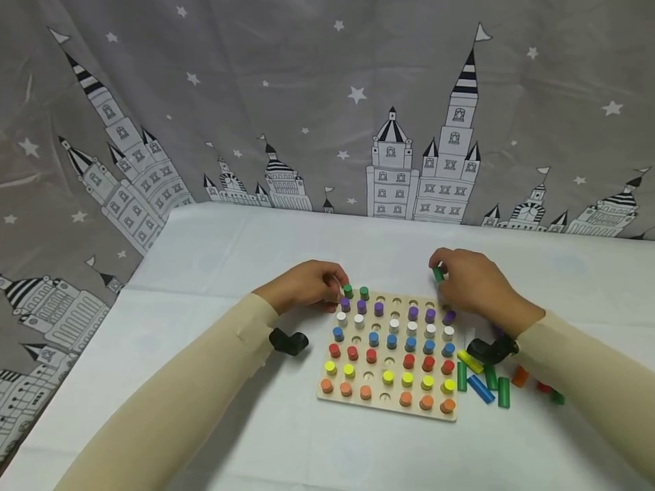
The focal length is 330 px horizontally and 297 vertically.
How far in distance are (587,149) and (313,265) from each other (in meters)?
0.441

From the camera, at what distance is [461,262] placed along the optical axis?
424mm

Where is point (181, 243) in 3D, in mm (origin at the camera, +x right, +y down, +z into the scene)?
(-287, -5, 679)

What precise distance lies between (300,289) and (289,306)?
0.098ft

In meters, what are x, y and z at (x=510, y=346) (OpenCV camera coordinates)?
(0.221, 0.137, 0.382)

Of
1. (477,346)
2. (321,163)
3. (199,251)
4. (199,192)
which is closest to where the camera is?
(477,346)

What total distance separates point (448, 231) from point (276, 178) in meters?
0.355

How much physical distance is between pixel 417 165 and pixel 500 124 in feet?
0.466

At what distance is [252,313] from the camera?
16.13 inches

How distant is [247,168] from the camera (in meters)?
0.639

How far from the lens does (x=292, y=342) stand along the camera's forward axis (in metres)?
0.461

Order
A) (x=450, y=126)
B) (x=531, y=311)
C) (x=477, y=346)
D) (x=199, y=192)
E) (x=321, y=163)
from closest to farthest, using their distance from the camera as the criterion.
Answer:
(x=531, y=311), (x=477, y=346), (x=450, y=126), (x=321, y=163), (x=199, y=192)

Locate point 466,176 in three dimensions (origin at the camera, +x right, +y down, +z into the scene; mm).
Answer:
(240, -132, 552)

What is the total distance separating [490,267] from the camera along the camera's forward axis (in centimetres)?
42.2

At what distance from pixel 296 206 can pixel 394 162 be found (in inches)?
9.50

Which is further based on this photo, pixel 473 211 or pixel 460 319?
pixel 473 211

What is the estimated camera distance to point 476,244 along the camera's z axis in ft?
1.967

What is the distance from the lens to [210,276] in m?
0.616

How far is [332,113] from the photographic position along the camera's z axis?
1.672 ft

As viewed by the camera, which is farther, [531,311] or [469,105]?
[469,105]

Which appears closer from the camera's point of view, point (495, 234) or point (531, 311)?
point (531, 311)

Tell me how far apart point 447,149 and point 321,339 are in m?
0.392

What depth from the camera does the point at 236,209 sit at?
737 millimetres
